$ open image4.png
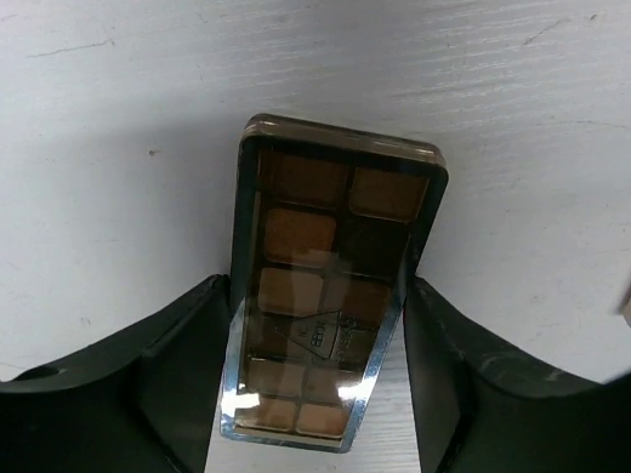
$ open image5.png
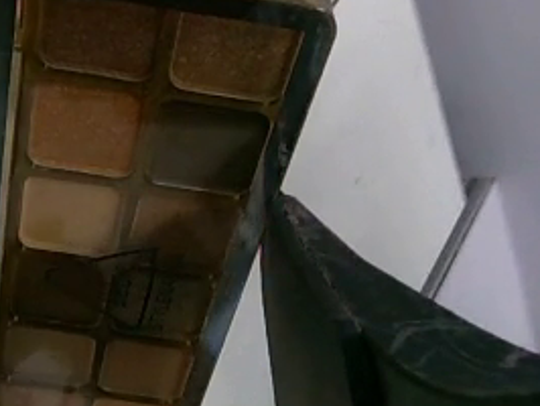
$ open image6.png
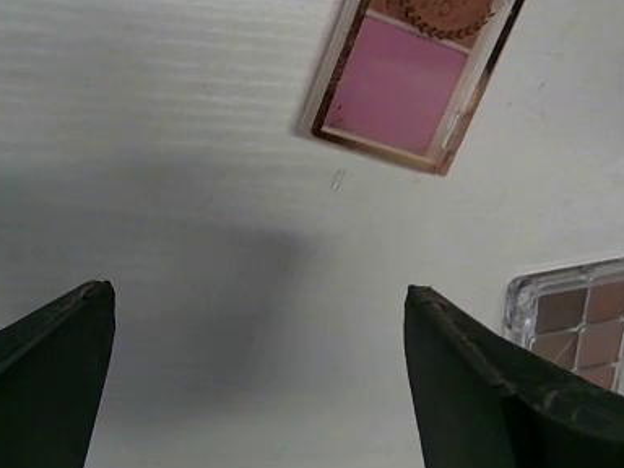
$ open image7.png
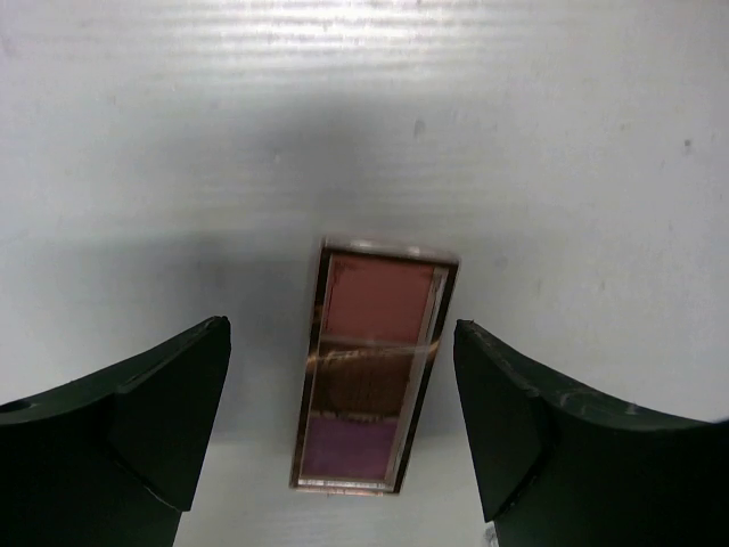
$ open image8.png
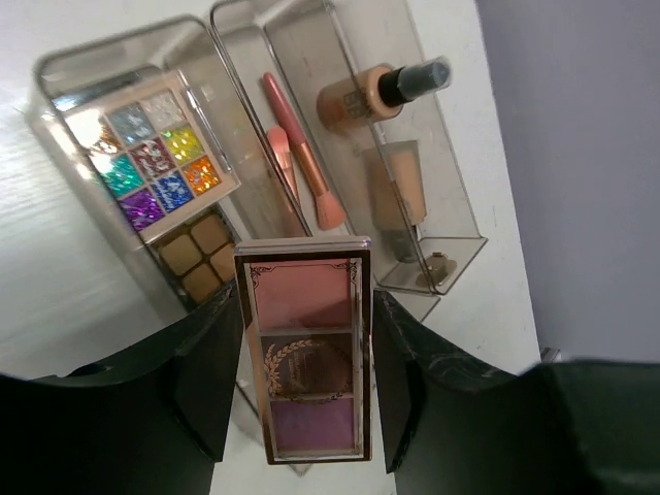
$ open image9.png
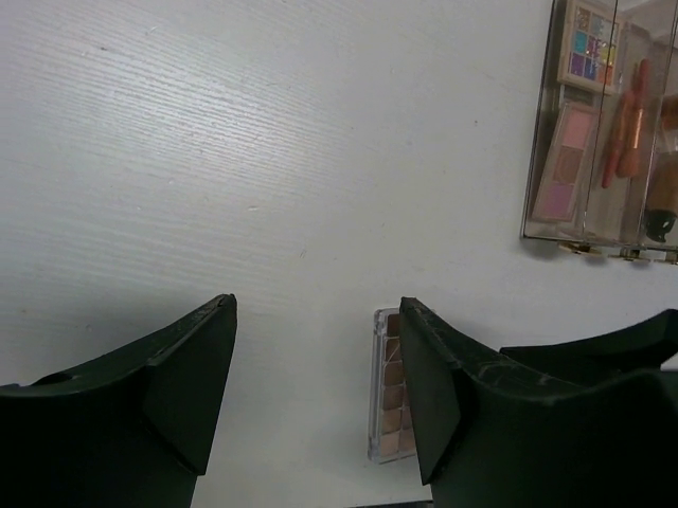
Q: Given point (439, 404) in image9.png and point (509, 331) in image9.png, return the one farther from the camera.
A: point (509, 331) in image9.png
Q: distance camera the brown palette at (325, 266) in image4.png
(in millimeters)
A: 137 mm
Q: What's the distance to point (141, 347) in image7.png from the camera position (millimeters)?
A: 160 mm
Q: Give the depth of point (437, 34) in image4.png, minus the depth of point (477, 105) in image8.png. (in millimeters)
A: -349 mm
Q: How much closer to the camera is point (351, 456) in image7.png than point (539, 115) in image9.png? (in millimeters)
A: 201 mm
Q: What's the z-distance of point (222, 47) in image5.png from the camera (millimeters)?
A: 122 mm
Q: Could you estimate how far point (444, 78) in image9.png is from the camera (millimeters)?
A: 332 mm
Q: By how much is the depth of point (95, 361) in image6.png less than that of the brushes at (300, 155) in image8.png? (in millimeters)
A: 151 mm
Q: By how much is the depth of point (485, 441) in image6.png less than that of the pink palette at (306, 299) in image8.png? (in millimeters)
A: 52 mm
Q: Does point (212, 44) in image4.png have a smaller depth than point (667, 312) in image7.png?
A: yep
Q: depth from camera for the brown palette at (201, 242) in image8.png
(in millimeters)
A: 239 mm
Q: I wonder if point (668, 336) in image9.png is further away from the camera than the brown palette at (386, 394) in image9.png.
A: nope
